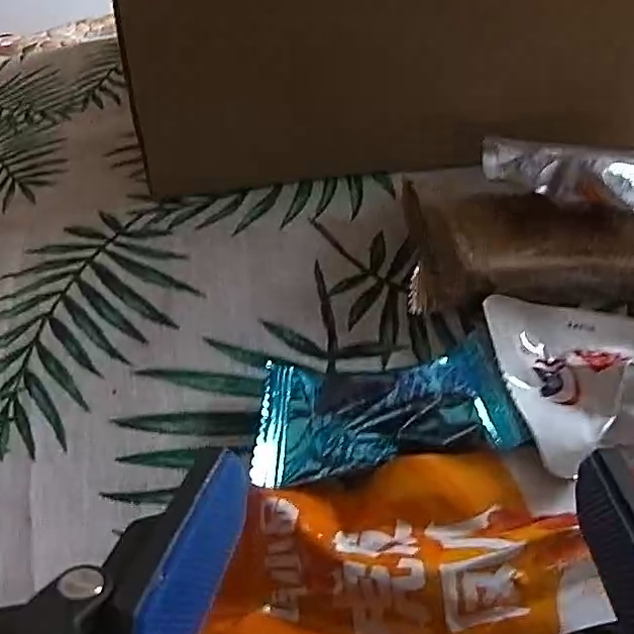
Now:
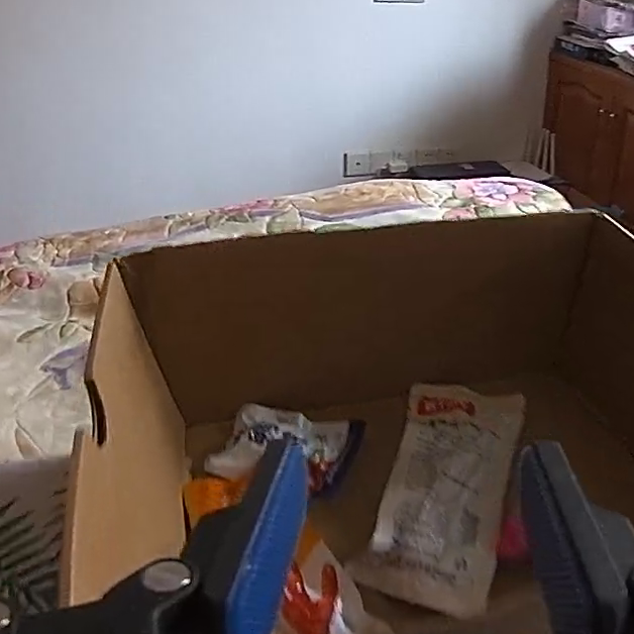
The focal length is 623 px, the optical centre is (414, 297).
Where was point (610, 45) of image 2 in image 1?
out of view
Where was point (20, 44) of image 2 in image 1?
out of view
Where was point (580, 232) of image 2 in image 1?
out of view
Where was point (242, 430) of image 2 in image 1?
hidden
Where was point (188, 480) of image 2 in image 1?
hidden
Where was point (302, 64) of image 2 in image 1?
out of view
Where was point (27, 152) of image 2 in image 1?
out of view
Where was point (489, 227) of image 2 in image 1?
out of view
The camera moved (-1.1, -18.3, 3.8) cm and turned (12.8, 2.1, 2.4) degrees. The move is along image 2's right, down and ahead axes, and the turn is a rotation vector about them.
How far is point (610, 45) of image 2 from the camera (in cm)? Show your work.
Same point in image 1: out of view, so can't triangulate
Depth by eye ≈ 170.7 cm
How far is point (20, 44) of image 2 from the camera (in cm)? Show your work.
Same point in image 1: out of view, so can't triangulate
Depth by eye ≈ 147.5 cm
